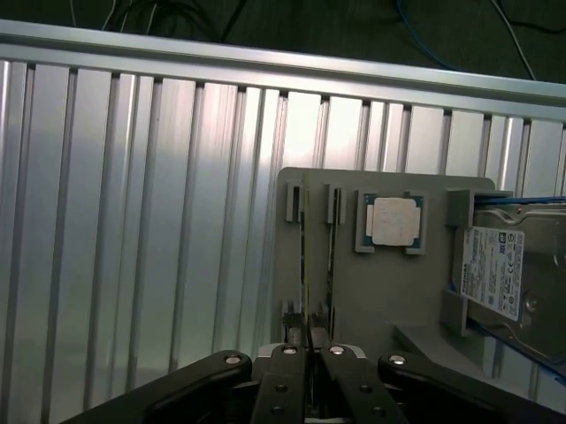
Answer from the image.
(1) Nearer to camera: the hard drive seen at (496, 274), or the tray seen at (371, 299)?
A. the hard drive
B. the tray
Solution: A
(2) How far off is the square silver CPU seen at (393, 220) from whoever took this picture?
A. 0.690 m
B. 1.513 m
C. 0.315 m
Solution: C
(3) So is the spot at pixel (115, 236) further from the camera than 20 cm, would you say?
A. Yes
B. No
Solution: A
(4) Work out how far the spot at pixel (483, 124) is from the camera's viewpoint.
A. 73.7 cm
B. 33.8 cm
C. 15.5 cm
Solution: B
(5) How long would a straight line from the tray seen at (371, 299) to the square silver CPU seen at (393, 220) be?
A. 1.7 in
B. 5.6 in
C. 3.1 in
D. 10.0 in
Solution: C
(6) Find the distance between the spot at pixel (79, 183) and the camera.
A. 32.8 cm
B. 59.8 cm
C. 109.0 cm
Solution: A
